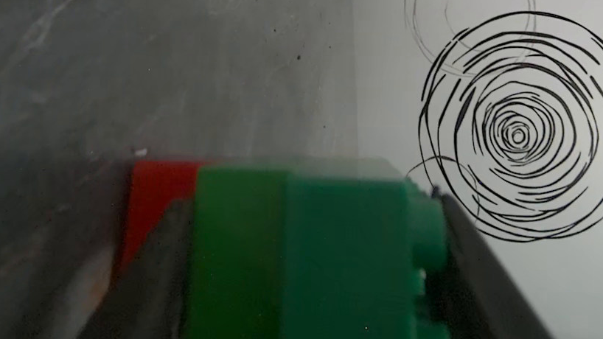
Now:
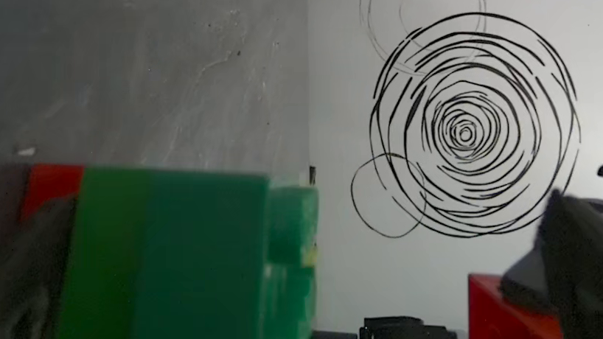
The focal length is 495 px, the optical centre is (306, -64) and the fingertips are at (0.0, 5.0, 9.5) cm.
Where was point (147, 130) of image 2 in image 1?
[229, 132]
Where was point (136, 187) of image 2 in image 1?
[269, 188]
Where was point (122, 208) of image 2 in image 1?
[254, 207]
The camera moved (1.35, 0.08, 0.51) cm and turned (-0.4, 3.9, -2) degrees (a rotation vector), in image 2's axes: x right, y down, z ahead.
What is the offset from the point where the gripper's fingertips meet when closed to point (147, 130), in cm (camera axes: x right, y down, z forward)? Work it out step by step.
Same point in image 1: (229, 132)
Lens distortion: small
Corrected for the turn = (229, 132) rotated by (0.4, -3.9, 2) degrees = (187, 127)
Disparity in x = 187 − 147 = 40 px
Pixels from centre = 187 − 306 = -119 px
Depth = (focal length × move right − pixels from centre × move ahead) / disparity = (495 × 1.35 − (-119) × 0.51) / 40 = (668.25 − (-60.69)) / 40 = 728.94 / 40 = 18.2 cm
Right of the camera ≈ -5.9 cm
Down from the camera ≈ 6.6 cm
From the fingertips = (right, down, depth) − fingertips = (-5.9, 6.6, 18.2) − (0.0, 5.0, 9.5) = (-5.9, 1.6, 8.7) cm
Between the fingers? no
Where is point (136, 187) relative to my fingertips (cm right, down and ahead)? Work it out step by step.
Same point in image 1: (269, 188)
Lens distortion: small
Corrected for the turn = (269, 188) rotated by (0.4, -3.9, 2) degrees = (226, 184)
Disparity in x = 226 − 136 = 90 px
Pixels from centre = 226 − 306 = -80 px
Depth = (focal length × move right − pixels from centre × move ahead) / disparity = (495 × 1.35 − (-80) × 0.51) / 90 = (668.25 − (-40.8)) / 90 = 709.05 / 90 = 7.9 cm
Right of the camera ≈ -2.7 cm
Down from the camera ≈ 3.7 cm
From the fingertips = (right, down, depth) − fingertips = (-2.7, 3.7, 7.9) − (0.0, 5.0, 9.5) = (-2.7, -1.3, -1.6) cm
Between the fingers? no
